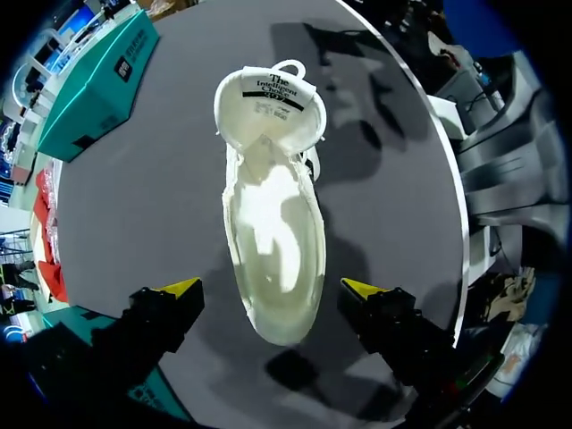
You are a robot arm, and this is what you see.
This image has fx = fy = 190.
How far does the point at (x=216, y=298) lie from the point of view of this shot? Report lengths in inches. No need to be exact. Approximately 9 in.
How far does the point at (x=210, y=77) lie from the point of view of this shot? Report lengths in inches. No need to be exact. Approximately 11 in.
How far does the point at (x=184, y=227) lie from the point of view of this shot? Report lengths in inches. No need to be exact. Approximately 9 in.
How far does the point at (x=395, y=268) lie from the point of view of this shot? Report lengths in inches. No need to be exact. Approximately 9 in.
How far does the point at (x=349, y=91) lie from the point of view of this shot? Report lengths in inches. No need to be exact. Approximately 10 in.
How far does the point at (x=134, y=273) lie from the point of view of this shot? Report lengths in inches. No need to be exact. Approximately 9 in.
